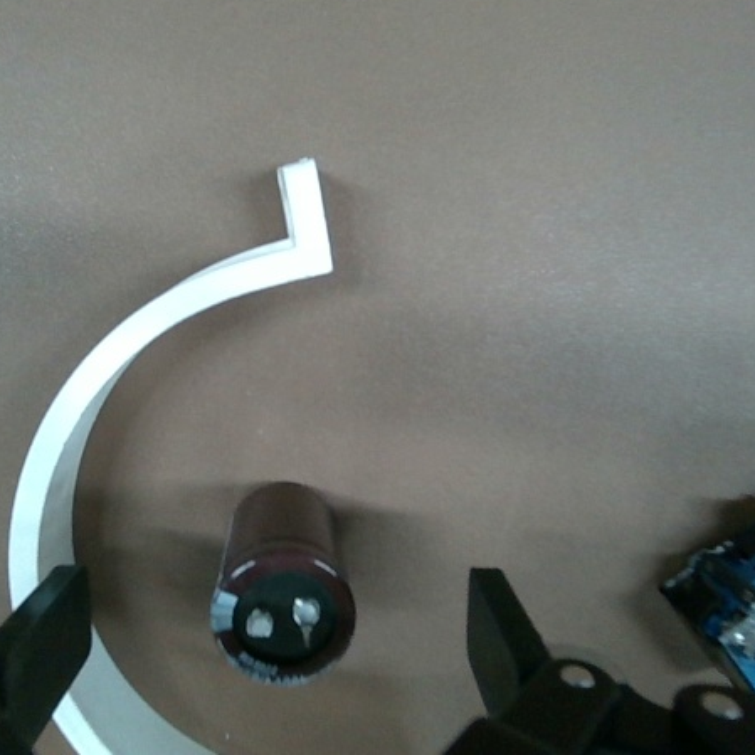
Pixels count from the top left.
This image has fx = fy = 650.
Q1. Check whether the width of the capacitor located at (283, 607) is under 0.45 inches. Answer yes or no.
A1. no

